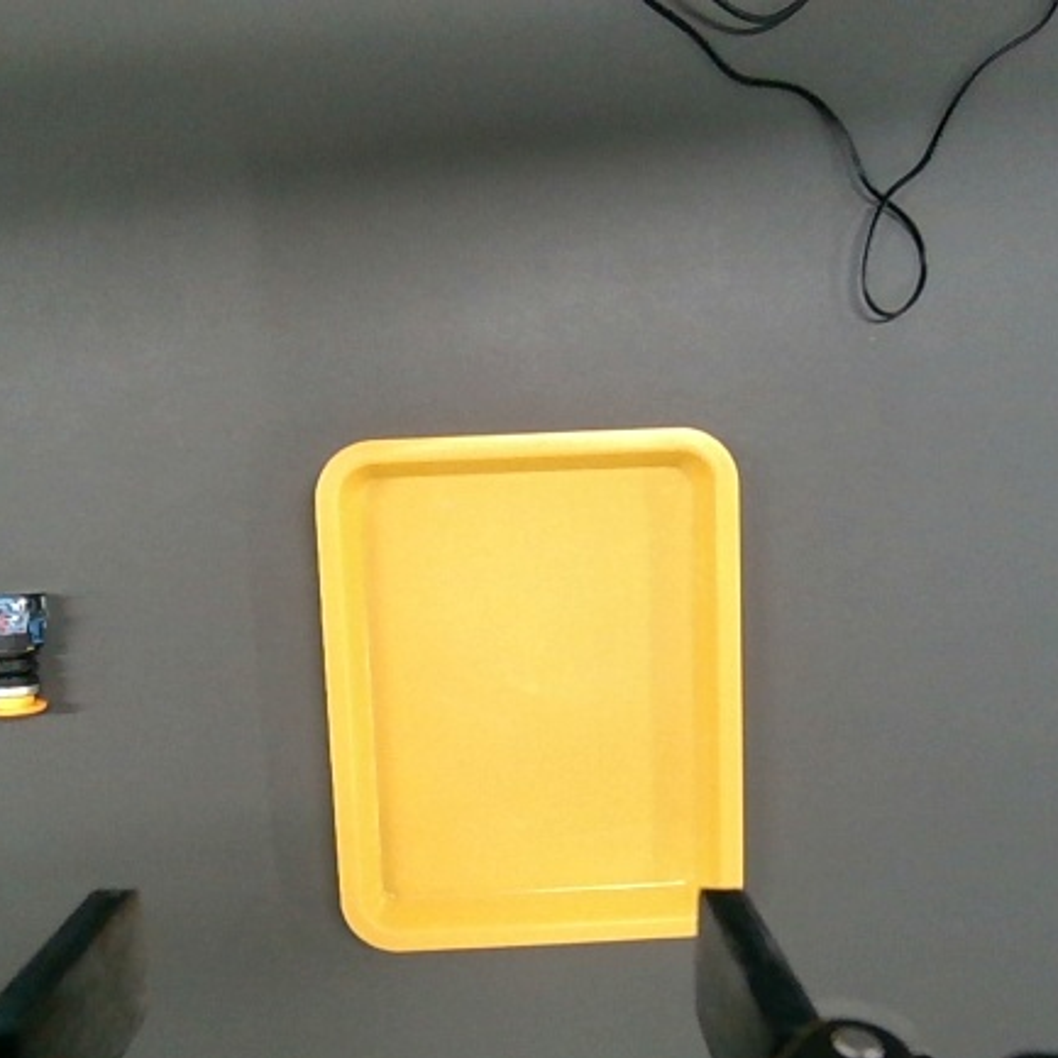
- please estimate depth for the yellow tray
In millimeters, please. Leave out the unit.
= 625
- Estimate the yellow tray's real width, not how big it looks in the image. In millimeters, please. Leave out the unit.
= 264
